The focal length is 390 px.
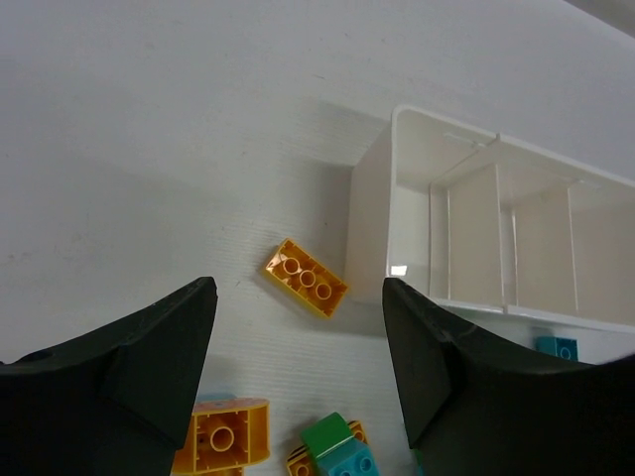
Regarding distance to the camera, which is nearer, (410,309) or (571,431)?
(571,431)

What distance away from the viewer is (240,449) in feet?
0.726

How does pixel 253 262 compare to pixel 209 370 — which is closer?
pixel 209 370

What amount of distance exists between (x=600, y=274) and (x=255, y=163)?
37.2 centimetres

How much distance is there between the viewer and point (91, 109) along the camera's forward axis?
28.8cm

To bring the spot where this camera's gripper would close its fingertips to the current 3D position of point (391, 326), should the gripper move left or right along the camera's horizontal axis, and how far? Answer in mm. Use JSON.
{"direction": "right", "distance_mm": 31}

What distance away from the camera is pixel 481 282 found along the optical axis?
33.3cm

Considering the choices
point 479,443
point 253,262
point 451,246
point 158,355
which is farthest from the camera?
point 451,246

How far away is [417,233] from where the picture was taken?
0.371 m

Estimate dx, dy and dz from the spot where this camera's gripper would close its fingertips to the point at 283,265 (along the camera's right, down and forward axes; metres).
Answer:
(-0.022, 0.000, 0.144)

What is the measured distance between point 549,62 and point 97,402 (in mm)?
630

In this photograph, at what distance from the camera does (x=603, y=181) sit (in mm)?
357

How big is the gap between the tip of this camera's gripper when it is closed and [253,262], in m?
0.165

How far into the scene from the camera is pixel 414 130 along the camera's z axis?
0.303 metres

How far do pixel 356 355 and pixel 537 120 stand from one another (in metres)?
0.379

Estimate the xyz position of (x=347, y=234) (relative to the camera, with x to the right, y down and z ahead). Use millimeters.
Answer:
(25, -8, 343)

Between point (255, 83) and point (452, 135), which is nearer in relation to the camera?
point (452, 135)

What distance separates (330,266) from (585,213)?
0.294 meters

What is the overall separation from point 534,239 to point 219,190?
0.312 m

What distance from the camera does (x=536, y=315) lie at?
0.280 m

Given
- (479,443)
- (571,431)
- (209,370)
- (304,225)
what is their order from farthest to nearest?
(304,225) → (209,370) → (479,443) → (571,431)

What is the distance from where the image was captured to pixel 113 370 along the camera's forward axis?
0.072 metres

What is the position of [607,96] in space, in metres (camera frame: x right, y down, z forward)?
(0.414, -0.211, 0.552)

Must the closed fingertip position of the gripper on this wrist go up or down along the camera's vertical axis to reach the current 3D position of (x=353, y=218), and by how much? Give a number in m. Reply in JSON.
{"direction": "up", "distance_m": 0.038}

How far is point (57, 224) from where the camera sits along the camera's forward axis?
10.36 inches

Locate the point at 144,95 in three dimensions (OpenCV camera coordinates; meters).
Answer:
(-0.139, -0.117, 0.305)

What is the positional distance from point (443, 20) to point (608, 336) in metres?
0.417
